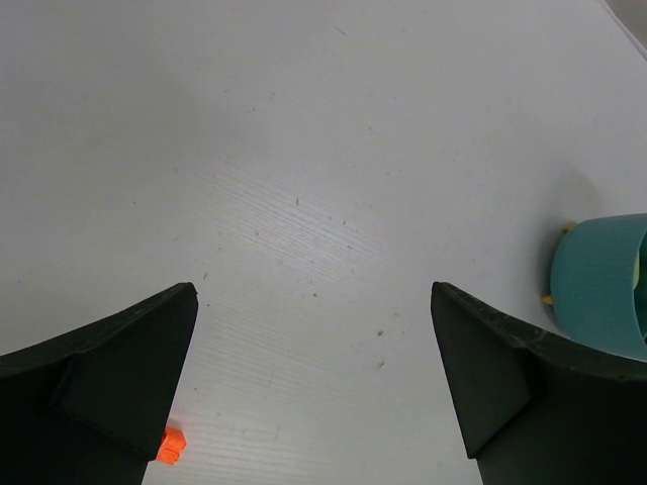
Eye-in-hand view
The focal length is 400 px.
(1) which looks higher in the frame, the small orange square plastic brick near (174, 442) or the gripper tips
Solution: In the frame, the gripper tips appear higher than the small orange square plastic brick near (174, 442).
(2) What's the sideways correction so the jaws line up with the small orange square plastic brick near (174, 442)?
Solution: Around 0.090 m left.
